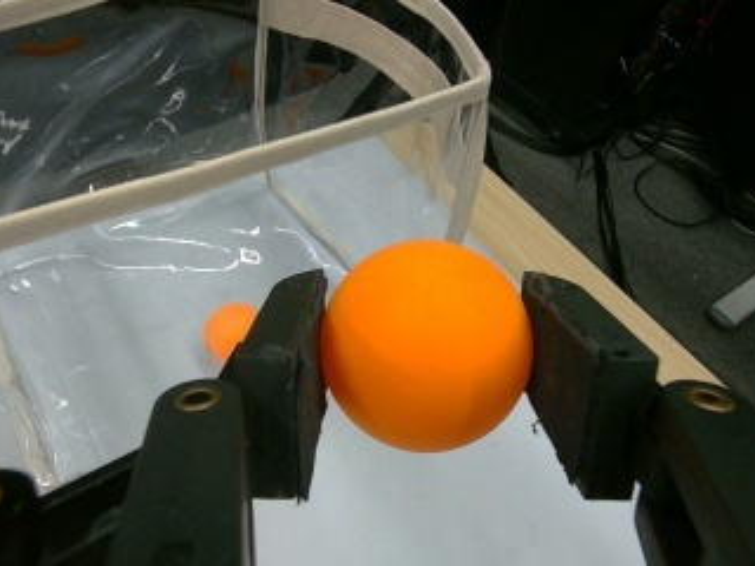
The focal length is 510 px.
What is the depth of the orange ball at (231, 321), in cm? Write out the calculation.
Real size ≈ 3.4 cm
Opposite edges: (210, 347), (245, 305)
Size in pixels = √((245 - 210)² + (347 - 305)²) = 55 px
Distance from the camera = focal length · real size / size in pixels = 510 · 3.4 / 55 = 31.5 cm
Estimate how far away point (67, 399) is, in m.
0.319
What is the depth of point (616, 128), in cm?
161.9
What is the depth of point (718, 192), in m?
1.548
